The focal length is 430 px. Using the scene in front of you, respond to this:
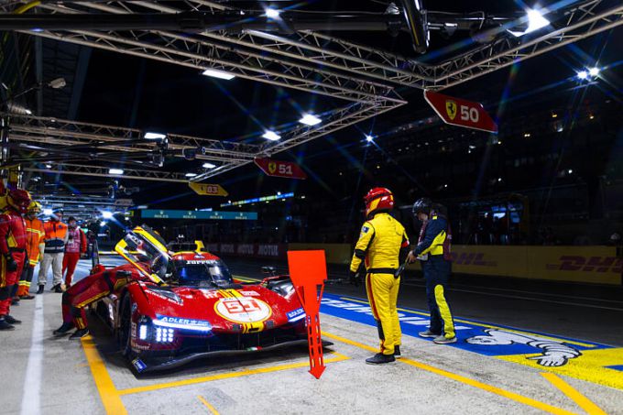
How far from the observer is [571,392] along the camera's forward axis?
3.85 meters

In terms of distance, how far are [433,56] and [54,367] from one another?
39.7 ft

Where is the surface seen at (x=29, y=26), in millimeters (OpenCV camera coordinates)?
(-2973, -1914, 4531)

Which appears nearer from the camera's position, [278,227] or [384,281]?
[384,281]

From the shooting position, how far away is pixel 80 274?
17.9m

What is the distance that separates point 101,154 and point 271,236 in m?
28.4

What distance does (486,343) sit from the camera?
5941 mm

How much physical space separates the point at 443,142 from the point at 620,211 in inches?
608

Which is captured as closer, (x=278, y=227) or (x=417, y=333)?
(x=417, y=333)

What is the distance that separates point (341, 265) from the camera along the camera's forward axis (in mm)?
24672

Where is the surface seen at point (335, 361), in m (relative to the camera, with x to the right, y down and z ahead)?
(0.28, 1.78, 4.96)

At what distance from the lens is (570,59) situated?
815 inches

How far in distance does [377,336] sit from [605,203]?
71.0 ft

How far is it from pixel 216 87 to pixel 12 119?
860 cm

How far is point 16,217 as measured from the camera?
288 inches

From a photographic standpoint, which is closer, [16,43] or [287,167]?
[16,43]

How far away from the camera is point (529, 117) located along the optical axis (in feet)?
98.3

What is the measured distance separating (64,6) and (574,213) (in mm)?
25062

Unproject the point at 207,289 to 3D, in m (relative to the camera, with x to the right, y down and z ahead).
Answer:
(-1.33, 1.05, 5.49)

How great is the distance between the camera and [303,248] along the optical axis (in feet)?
89.6

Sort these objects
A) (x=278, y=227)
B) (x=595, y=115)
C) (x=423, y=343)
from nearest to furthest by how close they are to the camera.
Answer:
1. (x=423, y=343)
2. (x=595, y=115)
3. (x=278, y=227)

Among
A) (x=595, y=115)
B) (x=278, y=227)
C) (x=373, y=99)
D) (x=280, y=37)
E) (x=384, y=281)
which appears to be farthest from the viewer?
(x=278, y=227)

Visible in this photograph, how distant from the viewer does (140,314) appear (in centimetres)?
452
